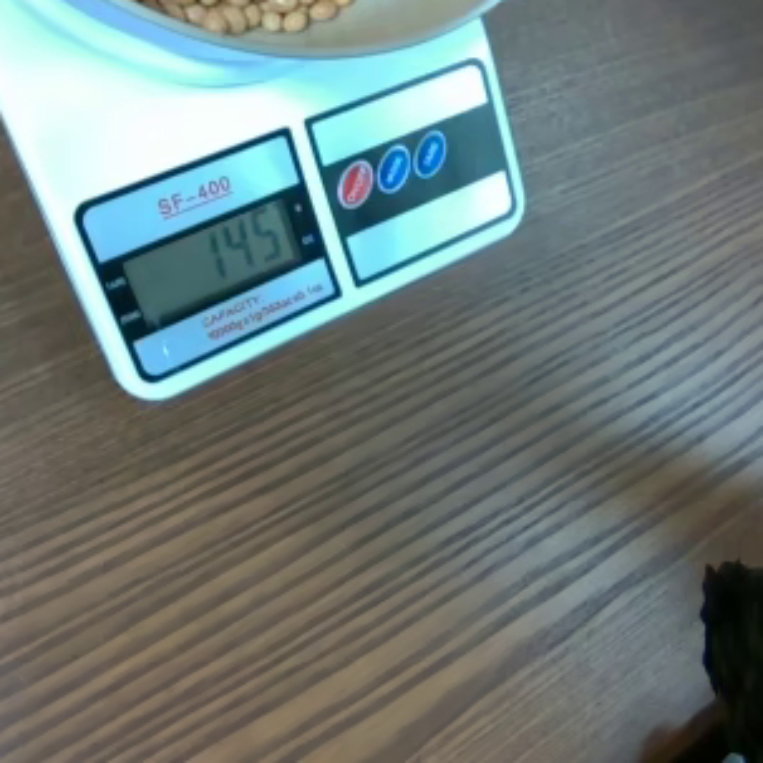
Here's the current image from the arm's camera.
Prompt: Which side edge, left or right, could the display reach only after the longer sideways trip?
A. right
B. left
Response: A

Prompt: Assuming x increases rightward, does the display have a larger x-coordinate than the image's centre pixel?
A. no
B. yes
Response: A

